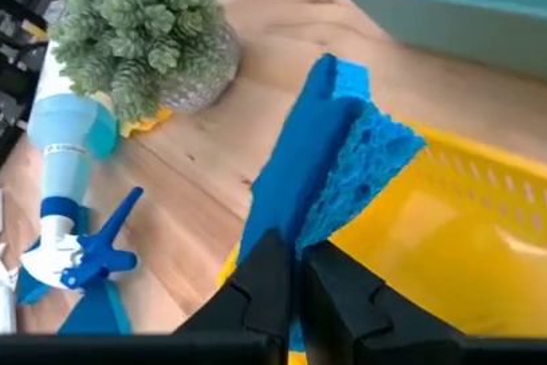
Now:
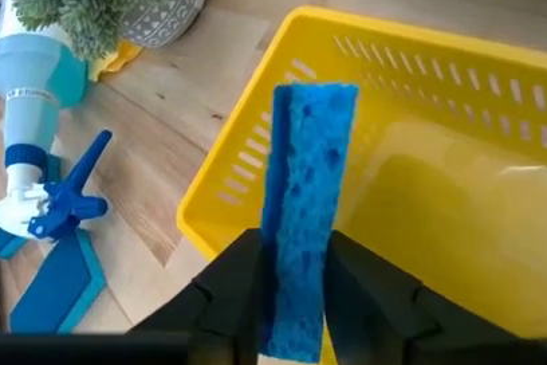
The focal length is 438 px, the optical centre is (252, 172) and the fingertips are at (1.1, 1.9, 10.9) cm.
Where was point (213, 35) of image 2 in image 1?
[242, 104]
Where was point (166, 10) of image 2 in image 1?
[202, 82]
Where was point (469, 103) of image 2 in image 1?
[487, 195]
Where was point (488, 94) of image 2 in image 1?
[504, 190]
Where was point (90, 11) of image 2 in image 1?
[138, 85]
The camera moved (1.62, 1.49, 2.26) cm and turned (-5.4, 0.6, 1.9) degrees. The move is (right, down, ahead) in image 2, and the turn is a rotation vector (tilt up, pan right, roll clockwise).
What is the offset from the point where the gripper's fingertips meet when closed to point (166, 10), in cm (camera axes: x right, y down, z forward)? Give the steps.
Match in image 1: (202, 82)
Lens distortion: small
Without the rotation = (202, 82) rotated by (5.4, -0.6, -1.9) degrees = (192, 40)
Disparity in y = 40 - 10 = 30 px
Pixels from centre = 40 - 172 = -132 px
Depth = (focal length · move down - pixels from centre · move ahead) / disparity = (438 · 1.49 - (-132) · 2.26) / 30 = (652.62 - (-298.32)) / 30 = 950.94 / 30 = 31.7 cm
Right of the camera = (x - centre x) · depth / focal length = (166 - 252) · 31.7 / 438 = -6.2 cm
Down from the camera = (y - centre y) · depth / focal length = (10 - 172) · 31.7 / 438 = -11.7 cm
From the fingertips = (right, down, depth) - fingertips = (-6.2, -11.7, 31.7) - (1.1, 1.9, 10.9) = (-7.3, -13.6, 20.8) cm
Between the fingers? no
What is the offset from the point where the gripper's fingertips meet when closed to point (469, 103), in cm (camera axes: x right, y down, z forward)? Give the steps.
Match in image 1: (487, 195)
Lens distortion: small
Without the rotation = (487, 195) rotated by (5.4, -0.6, -1.9) degrees = (481, 146)
Disparity in y = 146 - 103 = 43 px
Pixels from centre = 146 - 172 = -26 px
Depth = (focal length · move down - pixels from centre · move ahead) / disparity = (438 · 1.49 - (-26) · 2.26) / 43 = (652.62 - (-58.76)) / 43 = 711.38 / 43 = 16.5 cm
Right of the camera = (x - centre x) · depth / focal length = (469 - 252) · 16.5 / 438 = 8.2 cm
Down from the camera = (y - centre y) · depth / focal length = (103 - 172) · 16.5 / 438 = -2.6 cm
From the fingertips = (right, down, depth) - fingertips = (8.2, -2.6, 16.5) - (1.1, 1.9, 10.9) = (7.1, -4.5, 5.6) cm
Between the fingers? no
